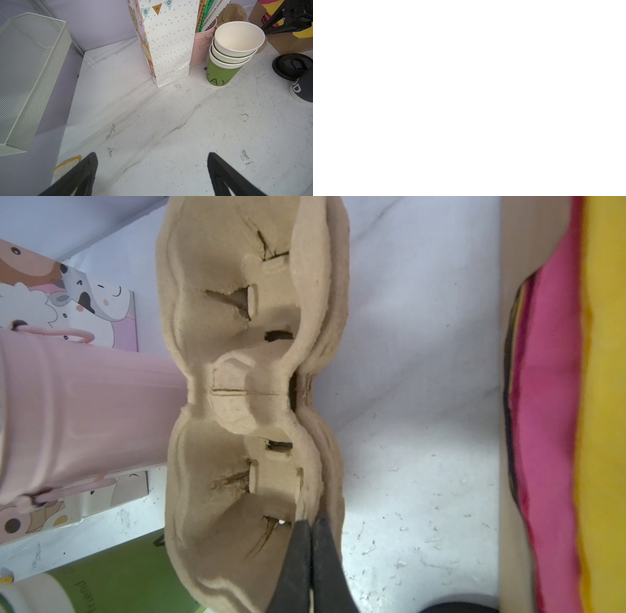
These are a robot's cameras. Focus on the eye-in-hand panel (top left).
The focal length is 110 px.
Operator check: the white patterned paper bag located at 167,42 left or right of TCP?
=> right
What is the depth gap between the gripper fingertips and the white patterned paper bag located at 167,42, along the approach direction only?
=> 215 millimeters
